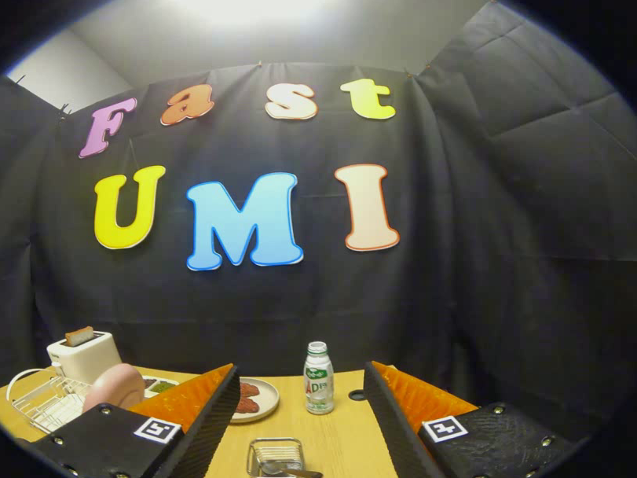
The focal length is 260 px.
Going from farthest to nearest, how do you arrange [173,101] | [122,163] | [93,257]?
[173,101], [122,163], [93,257]

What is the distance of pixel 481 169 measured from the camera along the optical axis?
2.106ft

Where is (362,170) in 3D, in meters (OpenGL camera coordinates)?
(0.137, 0.248, -0.771)

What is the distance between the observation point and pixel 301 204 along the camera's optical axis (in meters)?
0.738

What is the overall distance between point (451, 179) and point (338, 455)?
0.923 m

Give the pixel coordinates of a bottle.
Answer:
[317,380]

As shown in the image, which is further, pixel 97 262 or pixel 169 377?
pixel 97 262

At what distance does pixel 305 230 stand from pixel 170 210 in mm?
433

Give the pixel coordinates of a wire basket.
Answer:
(276, 468)

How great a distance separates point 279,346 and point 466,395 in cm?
64.5

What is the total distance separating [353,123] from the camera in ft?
2.640

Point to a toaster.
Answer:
(85, 354)

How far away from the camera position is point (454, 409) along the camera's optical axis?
0.242 feet

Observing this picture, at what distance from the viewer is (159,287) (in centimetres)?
66.8

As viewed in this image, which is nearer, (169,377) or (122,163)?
(169,377)

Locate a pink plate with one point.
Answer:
(113, 387)

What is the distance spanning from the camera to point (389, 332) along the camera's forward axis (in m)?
0.698

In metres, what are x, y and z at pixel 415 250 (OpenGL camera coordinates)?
(0.293, -0.034, -0.742)

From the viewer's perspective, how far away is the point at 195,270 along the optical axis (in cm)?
68.7

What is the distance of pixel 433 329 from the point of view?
2.333 feet

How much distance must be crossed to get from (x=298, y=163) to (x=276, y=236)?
27.0 centimetres

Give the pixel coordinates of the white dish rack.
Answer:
[42, 401]
